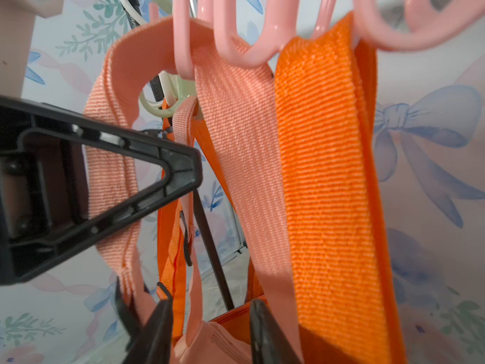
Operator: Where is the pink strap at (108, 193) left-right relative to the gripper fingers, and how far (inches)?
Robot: 1.8 in left.
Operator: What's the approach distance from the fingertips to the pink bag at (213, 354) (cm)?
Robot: 10.3 cm.
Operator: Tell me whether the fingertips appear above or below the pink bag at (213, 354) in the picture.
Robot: Above.
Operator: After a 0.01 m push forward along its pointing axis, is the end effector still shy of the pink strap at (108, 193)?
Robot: Yep.
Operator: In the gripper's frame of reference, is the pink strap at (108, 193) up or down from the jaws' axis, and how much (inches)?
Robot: 1.5 in up.
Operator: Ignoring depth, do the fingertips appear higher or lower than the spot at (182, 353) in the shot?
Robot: Higher.
